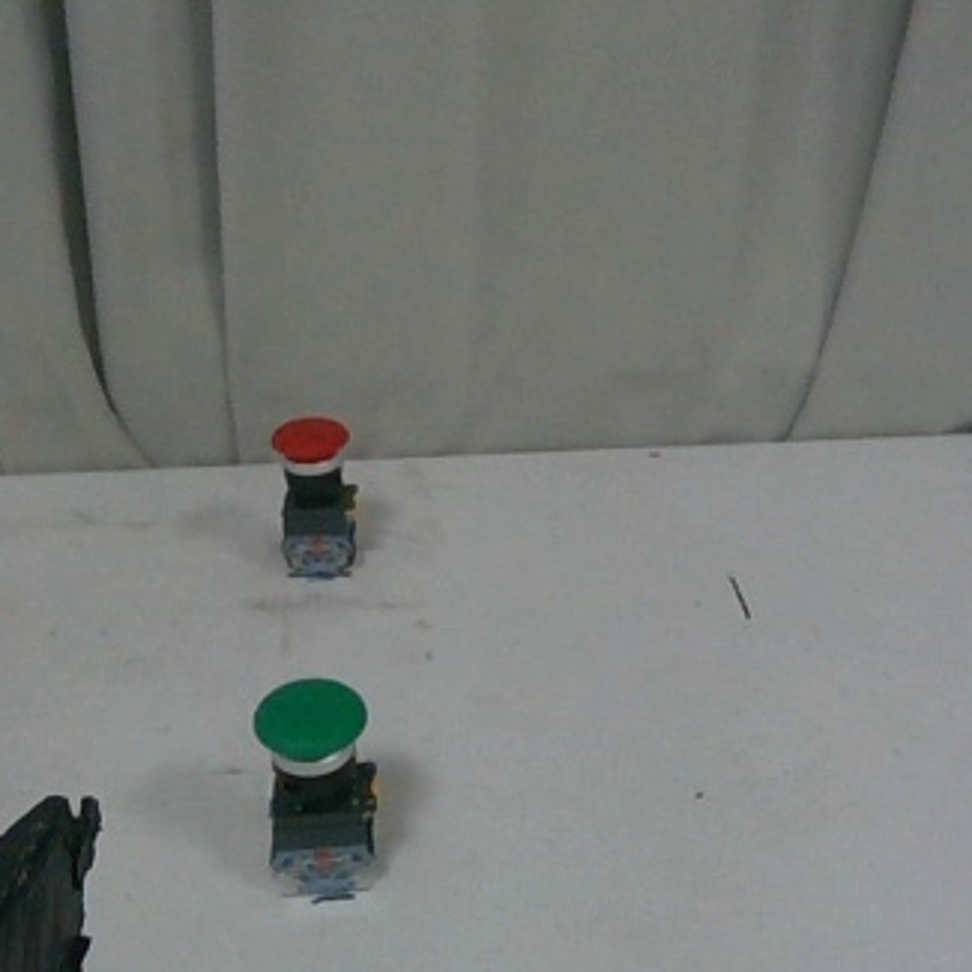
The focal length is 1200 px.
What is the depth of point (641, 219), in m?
0.658
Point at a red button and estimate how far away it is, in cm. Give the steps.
Location: (318, 438)
Edge pixels: (273, 441), (348, 441)
Span in the image = 348 - 273 = 75 px
Actual span ≈ 3.9 cm
Depth = focal length · actual span / span in the image = 1200 · 3.9 / 75 = 62.4 cm
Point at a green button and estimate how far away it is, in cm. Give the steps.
Location: (312, 722)
Edge pixels: (255, 720), (366, 720)
Span in the image = 366 - 255 = 111 px
Actual span ≈ 3.9 cm
Depth = focal length · actual span / span in the image = 1200 · 3.9 / 111 = 42.2 cm
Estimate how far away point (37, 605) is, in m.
0.626
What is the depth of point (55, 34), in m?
0.594
